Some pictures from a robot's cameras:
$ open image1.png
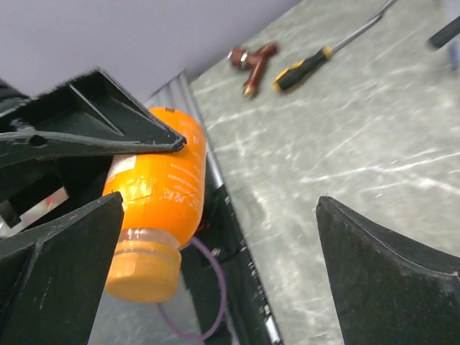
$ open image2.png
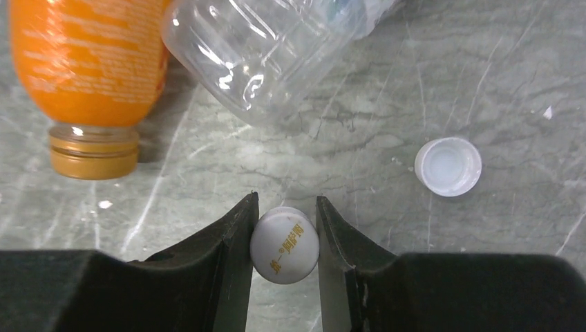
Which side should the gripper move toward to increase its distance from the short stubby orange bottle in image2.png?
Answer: Right.
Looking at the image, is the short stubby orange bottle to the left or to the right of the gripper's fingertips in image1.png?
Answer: Left.
